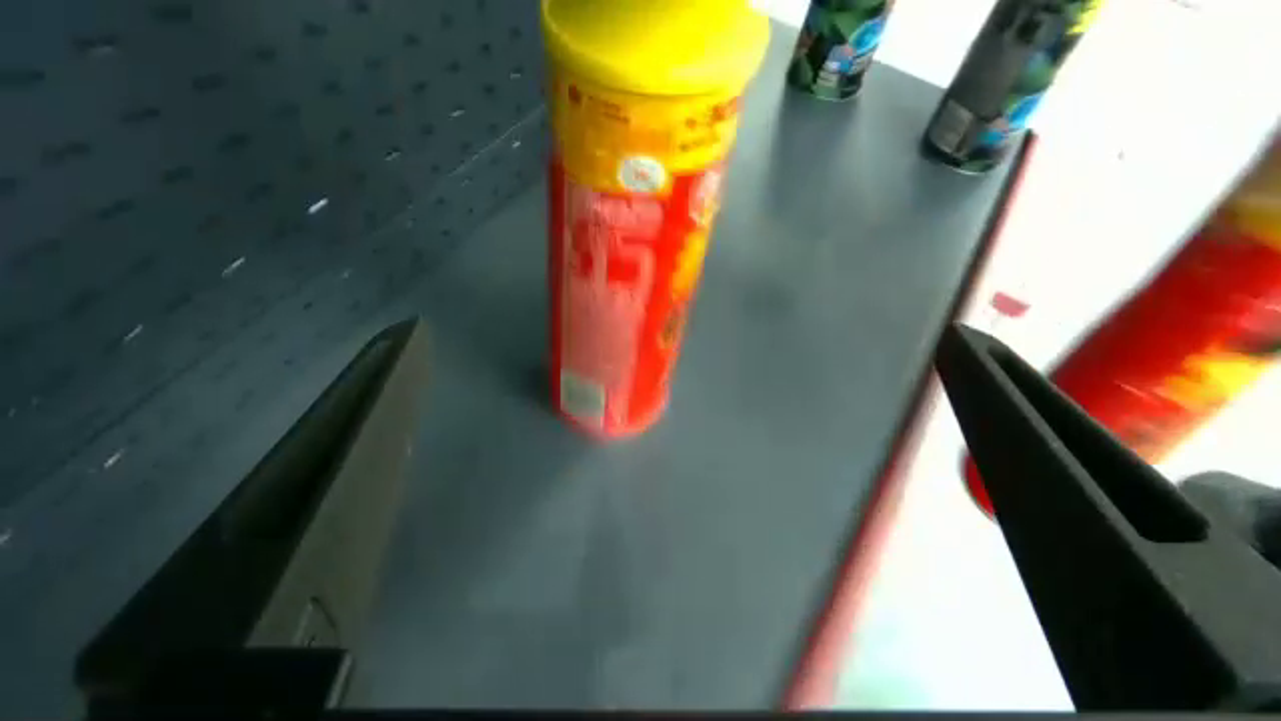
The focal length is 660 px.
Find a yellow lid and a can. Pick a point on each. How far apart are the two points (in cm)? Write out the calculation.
Yellow lid: at (647, 47), depth ~ 18.8 cm
Can: at (971, 107), depth ~ 48.8 cm
Difference in the image plane ~ 26.6 cm
Depth difference = 48.8 - 18.8 = 30.0 cm
Total distance = sqrt(difference in the image plane**2 + depth difference**2) = sqrt(26.6**2 + 30.0**2) = 40.1 cm
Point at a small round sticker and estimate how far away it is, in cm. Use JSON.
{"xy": [643, 177], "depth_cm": 21.9}
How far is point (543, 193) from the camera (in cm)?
47.4
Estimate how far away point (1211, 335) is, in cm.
25.0
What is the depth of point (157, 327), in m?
0.28
